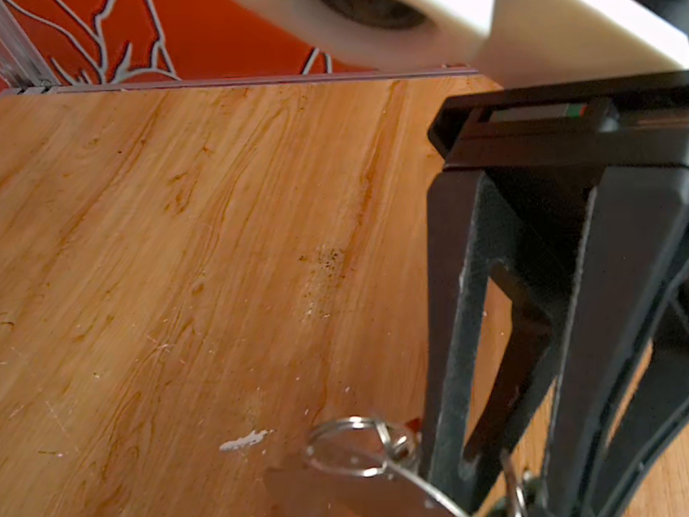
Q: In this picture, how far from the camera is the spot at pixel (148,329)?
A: about 468 mm
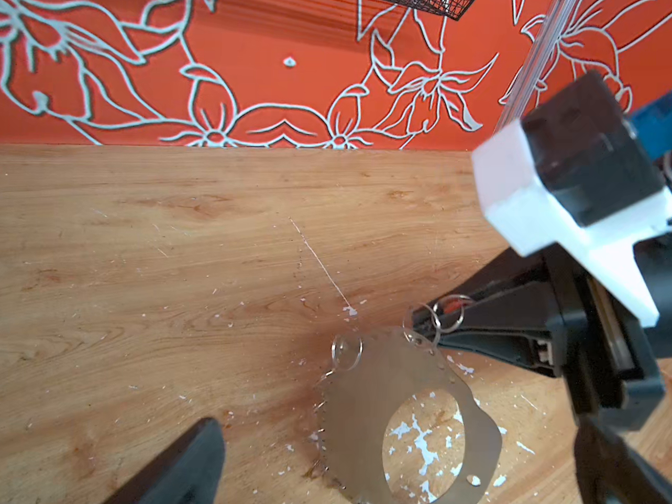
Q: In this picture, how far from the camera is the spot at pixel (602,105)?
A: about 82 mm
